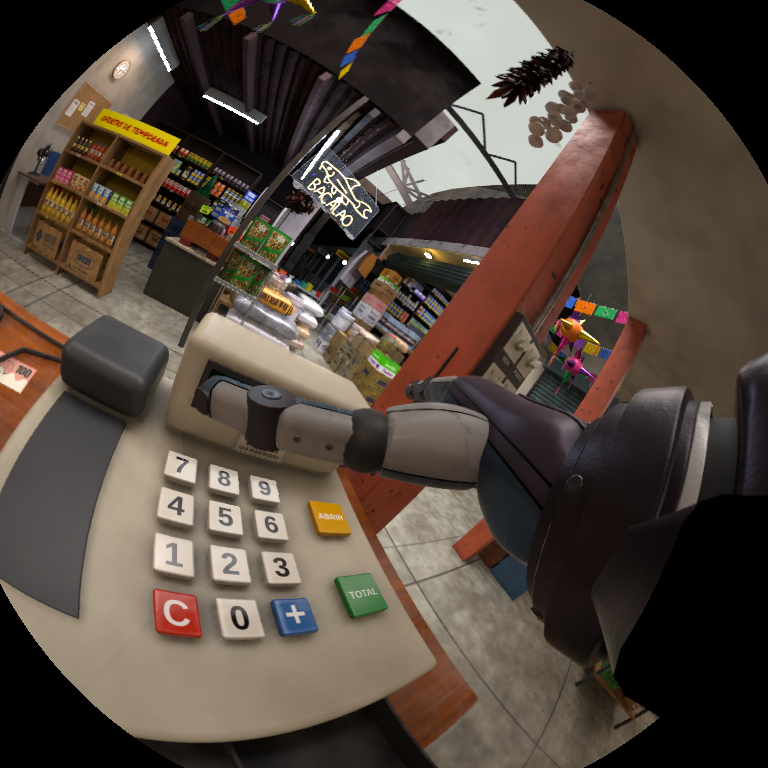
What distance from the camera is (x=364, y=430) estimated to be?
66 mm

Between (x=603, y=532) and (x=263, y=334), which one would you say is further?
(x=263, y=334)

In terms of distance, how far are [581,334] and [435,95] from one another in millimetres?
3356

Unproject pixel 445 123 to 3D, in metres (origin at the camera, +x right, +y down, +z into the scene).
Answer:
(0.673, -2.851, 1.777)

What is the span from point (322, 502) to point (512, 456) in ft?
0.82

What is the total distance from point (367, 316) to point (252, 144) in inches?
187.03

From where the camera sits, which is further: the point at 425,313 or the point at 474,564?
the point at 425,313

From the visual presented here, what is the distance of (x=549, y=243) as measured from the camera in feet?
1.62

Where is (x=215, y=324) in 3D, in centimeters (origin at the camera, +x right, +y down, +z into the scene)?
(-16.1, -5.7, 20.9)

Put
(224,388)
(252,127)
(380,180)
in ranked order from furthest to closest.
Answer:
(380,180), (252,127), (224,388)

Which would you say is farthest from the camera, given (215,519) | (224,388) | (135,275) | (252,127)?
(252,127)

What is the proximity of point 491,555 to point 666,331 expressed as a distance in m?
2.64

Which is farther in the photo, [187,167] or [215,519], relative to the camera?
[187,167]

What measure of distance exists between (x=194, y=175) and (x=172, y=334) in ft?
11.89

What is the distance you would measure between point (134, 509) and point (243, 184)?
17.761 feet

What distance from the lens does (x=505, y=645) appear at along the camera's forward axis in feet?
3.55

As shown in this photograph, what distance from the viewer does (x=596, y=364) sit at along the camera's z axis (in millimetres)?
4156

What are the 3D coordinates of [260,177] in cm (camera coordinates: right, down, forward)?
(-227.0, -379.5, 335.4)

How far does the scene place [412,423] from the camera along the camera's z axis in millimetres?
68

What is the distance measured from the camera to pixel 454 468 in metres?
0.07

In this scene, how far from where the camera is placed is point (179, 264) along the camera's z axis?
2.10 metres

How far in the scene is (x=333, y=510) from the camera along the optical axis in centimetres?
25.7

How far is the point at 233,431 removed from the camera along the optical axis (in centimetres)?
22.6
